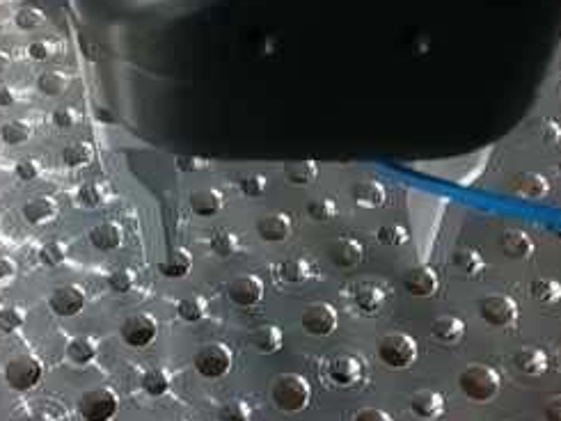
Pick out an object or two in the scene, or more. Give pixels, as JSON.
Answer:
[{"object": "blue cable", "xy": [557, 216]}]

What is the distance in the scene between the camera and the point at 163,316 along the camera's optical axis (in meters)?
0.17

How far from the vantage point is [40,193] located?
0.623 feet

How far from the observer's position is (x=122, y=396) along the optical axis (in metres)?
0.16

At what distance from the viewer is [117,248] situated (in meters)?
0.18

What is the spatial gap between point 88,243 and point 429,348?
0.09m

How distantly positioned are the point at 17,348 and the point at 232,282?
0.06 meters

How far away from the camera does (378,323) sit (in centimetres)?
17.5

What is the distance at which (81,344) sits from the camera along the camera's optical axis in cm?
17.1

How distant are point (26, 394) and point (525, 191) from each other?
0.14 metres

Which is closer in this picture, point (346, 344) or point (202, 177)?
point (346, 344)

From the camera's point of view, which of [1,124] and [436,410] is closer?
[436,410]

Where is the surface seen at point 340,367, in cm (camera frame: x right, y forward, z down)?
(1.5, 17.2, 3.9)

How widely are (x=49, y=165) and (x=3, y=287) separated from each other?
38 millimetres

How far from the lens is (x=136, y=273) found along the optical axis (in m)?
0.18

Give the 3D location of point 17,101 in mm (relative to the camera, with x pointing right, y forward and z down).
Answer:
(-79, 205, -33)

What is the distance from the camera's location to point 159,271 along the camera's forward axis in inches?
7.10
